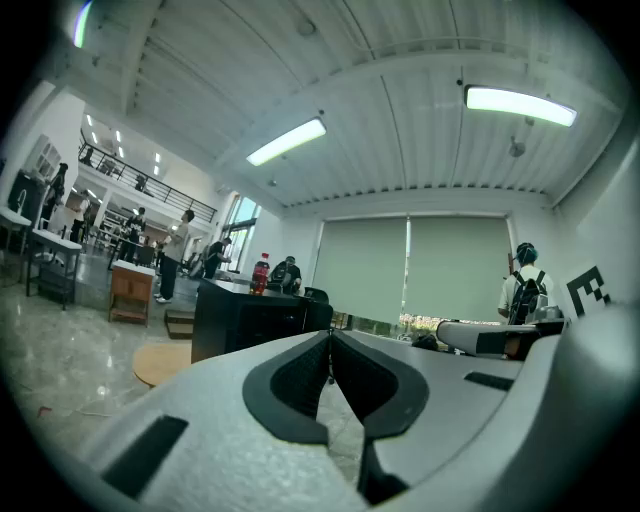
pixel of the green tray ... Not in this picture.
